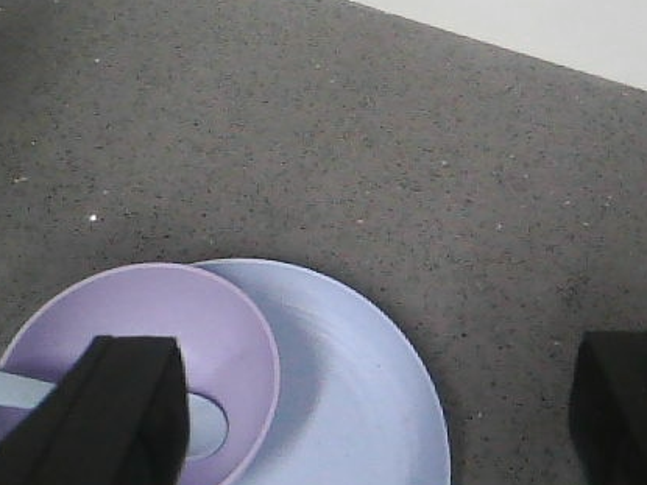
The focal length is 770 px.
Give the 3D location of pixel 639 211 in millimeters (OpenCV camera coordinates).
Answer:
(222, -22, 529)

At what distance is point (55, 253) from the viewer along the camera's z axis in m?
0.49

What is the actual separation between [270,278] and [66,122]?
20.8cm

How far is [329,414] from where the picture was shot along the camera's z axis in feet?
1.41

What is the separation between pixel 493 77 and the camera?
1.965 feet

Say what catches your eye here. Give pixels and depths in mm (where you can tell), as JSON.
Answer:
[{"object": "plate", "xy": [350, 443], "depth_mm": 421}, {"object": "bowl", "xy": [153, 332]}]

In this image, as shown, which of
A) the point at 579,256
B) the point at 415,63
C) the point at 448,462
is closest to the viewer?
the point at 448,462

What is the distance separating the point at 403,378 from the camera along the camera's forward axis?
0.43m

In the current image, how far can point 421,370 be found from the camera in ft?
1.39

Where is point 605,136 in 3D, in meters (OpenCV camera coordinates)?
(0.214, -0.080, 0.567)

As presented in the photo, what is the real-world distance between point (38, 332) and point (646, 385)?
35.8 centimetres

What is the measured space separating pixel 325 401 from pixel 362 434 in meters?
0.03

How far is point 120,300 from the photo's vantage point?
1.396 ft

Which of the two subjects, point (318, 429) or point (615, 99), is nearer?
point (318, 429)

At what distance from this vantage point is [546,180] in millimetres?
541

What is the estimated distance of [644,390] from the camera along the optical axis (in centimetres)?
9.7

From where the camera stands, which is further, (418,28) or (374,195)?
(418,28)
